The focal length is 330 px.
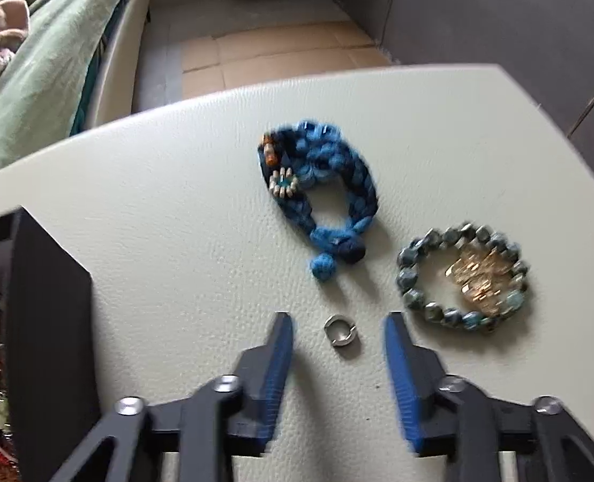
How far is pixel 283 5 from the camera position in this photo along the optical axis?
3.860ft

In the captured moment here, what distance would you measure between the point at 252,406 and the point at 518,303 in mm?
127

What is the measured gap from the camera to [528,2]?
0.40 metres

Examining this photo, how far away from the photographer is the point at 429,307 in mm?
129

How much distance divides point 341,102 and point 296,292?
12.6cm

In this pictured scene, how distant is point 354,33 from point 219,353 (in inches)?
50.14

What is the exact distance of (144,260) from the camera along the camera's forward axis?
144 mm

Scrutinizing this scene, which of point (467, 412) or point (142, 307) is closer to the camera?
point (467, 412)

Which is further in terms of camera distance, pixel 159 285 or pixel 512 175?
pixel 512 175

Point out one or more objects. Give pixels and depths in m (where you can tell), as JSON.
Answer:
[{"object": "bed", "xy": [67, 40]}, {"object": "braided blue bracelet", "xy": [334, 181]}, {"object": "open black jewelry box", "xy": [40, 307]}, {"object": "silver ring", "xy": [343, 334]}, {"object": "off-white pebbled tabletop", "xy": [173, 238], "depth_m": 0.149}]

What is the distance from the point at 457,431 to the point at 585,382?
0.422 ft

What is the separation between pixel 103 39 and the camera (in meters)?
0.51

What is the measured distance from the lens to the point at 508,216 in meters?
0.16

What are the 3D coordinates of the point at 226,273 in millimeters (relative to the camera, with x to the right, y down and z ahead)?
(-31, 14, 143)

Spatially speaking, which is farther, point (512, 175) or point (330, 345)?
point (512, 175)

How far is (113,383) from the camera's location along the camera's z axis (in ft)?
0.38

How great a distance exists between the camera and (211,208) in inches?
6.20

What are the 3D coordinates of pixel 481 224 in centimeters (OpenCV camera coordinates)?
(9.7, -0.9, 15.6)
